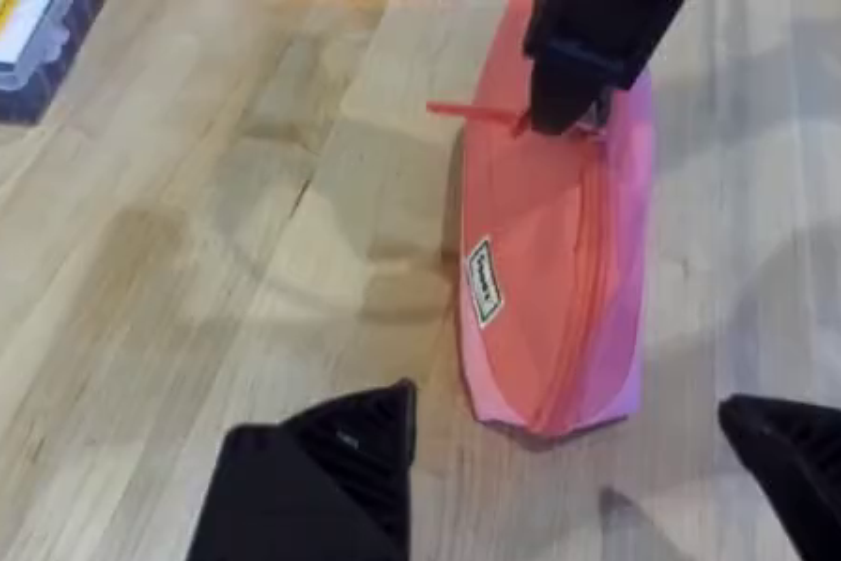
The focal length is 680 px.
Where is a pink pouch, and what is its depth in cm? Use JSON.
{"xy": [558, 190], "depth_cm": 27.4}
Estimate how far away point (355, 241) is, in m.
0.356
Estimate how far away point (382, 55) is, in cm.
43.4
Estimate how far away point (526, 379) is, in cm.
27.9
